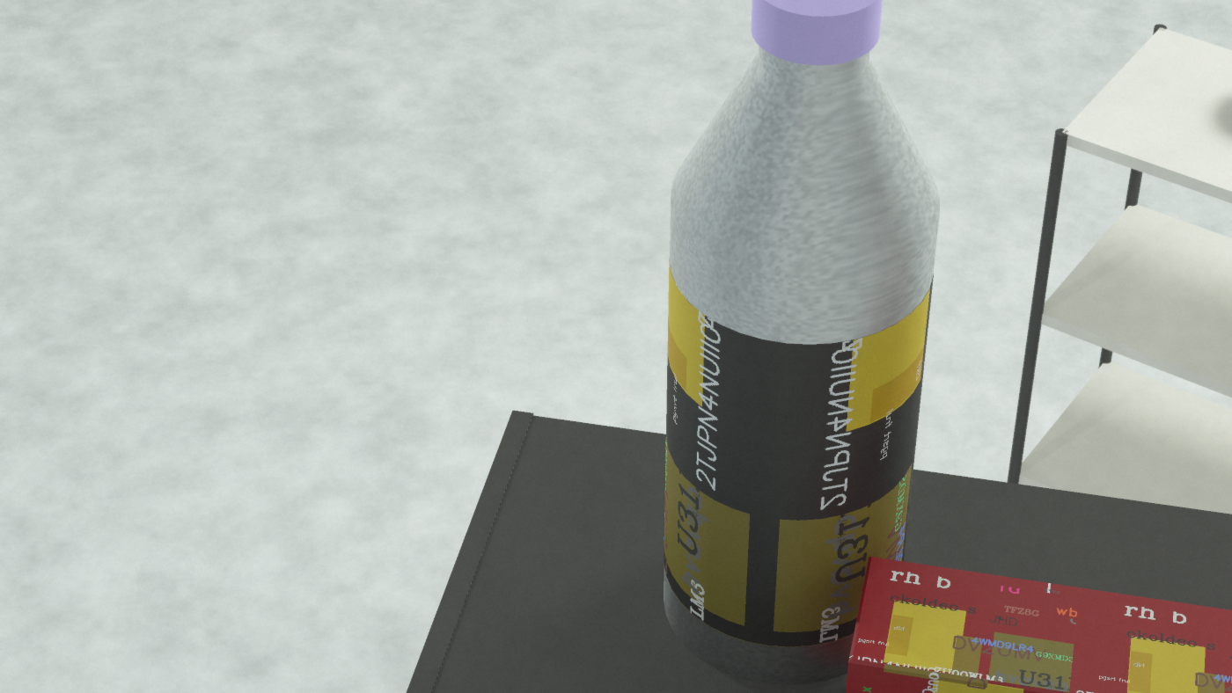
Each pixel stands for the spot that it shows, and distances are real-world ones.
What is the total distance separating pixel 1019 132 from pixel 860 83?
2.749 m

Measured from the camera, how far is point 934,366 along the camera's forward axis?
9.495 feet

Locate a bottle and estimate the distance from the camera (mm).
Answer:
[794, 348], 591 mm

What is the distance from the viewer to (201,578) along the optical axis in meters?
2.621

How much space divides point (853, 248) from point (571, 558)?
0.166 metres

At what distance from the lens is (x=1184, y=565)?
2.303ft

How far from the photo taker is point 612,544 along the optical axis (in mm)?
708

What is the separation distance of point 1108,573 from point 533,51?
2.776 m

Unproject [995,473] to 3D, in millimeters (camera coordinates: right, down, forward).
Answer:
(424, 142, 2749)

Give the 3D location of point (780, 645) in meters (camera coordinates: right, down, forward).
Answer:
(0.044, 0.080, 0.656)

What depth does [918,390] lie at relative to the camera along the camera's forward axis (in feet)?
2.055

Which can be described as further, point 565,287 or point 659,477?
point 565,287

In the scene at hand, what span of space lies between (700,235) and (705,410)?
0.052 metres

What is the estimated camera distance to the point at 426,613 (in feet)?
8.467

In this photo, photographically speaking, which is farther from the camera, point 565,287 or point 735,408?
point 565,287

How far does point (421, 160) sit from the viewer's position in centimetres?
321.9

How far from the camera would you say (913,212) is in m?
0.586

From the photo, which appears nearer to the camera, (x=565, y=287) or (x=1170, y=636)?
(x=1170, y=636)
